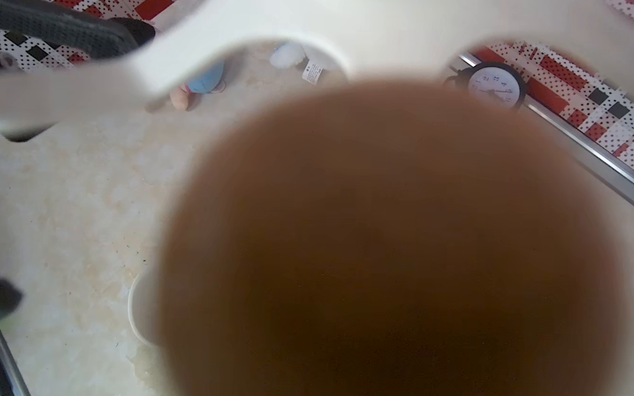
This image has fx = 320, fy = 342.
The range offset of the point at [7, 198] beyond the point at [129, 262] is 7.5 centimeters.
The range offset of the point at [144, 148] beyond the point at [144, 356] is 9.9 centimeters.
The real-world distance between the point at [7, 198] and the point at [522, 54] is approximately 82.4 centimeters.
The camera depth at the point at [565, 93] is 42.8 centimeters.
The vector from the point at [129, 262] to the point at [144, 356] has a length of 12.2 centimeters.
A string stretched from the point at [565, 93] to the point at [549, 108] would measure 3.3 centimeters.
The depth of the point at [522, 54] is 44.4 centimeters.
The distance between the lens and the point at [549, 108] is 45.8 centimeters.
